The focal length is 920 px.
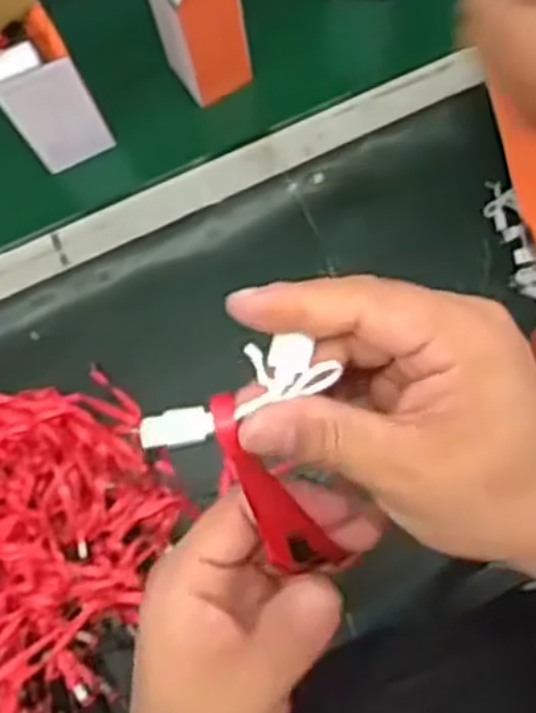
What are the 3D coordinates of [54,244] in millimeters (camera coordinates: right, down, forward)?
(-190, -105, 840)

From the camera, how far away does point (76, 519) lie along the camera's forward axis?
0.75 metres

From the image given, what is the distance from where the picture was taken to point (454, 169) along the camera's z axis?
819mm

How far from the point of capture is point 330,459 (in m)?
0.31

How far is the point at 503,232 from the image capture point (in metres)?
0.81

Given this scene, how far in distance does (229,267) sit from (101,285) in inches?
4.40

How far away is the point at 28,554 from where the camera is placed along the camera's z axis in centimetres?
74.9

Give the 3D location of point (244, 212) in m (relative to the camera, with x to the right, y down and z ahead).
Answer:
(-0.021, -0.133, 0.825)

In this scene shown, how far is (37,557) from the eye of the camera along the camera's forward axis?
74.9 centimetres

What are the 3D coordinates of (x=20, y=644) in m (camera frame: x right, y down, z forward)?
(-0.182, 0.210, 0.742)

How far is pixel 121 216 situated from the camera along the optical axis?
2.747 feet

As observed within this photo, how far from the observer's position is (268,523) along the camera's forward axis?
1.179 feet

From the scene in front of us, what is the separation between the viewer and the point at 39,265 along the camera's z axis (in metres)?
0.84

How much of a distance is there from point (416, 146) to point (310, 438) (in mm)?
567

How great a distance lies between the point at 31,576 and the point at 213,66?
43.4cm
